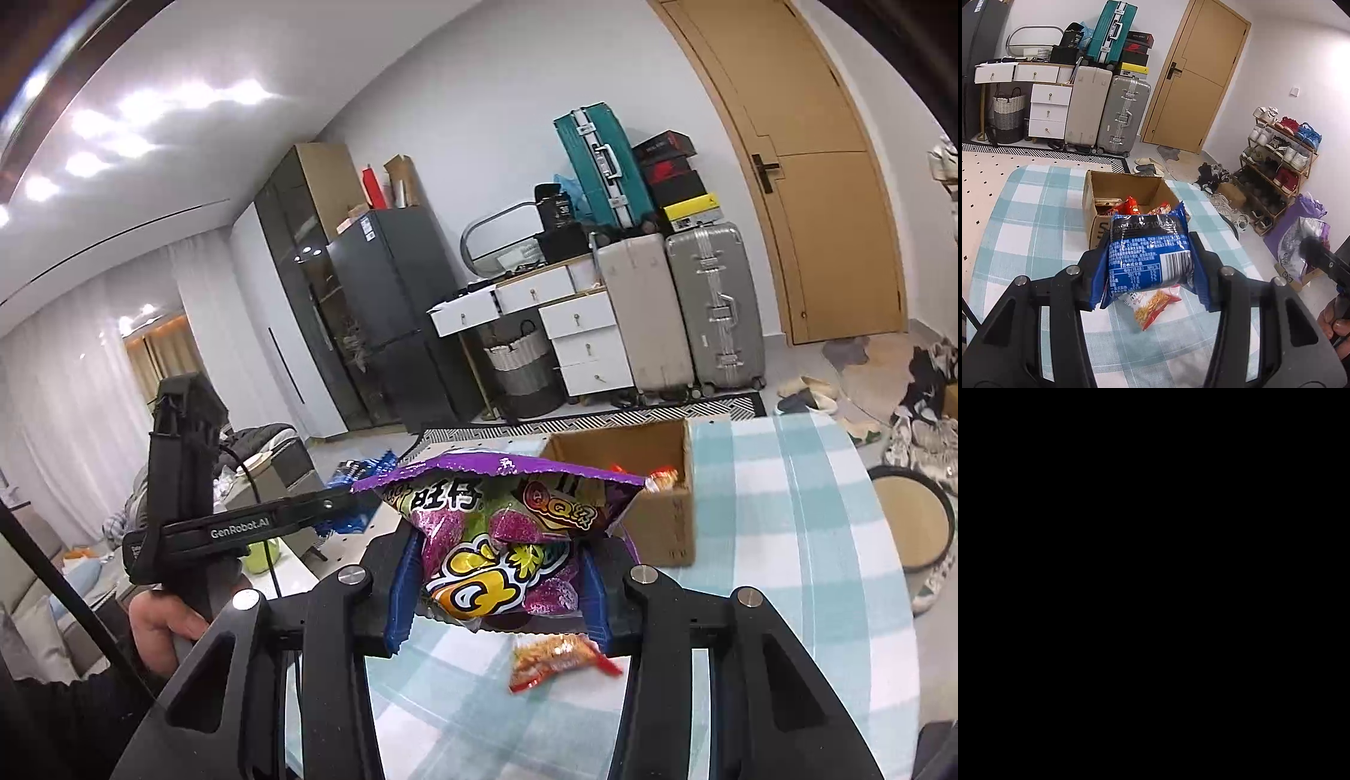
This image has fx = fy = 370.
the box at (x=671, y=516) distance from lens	377 millimeters.
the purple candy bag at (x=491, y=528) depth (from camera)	95 millimeters.
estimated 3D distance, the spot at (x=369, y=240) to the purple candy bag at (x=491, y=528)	2738 millimeters.
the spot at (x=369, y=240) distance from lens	2337 millimeters.
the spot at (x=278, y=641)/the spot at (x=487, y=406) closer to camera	The spot at (x=278, y=641).
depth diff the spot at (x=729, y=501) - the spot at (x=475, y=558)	346 millimeters.
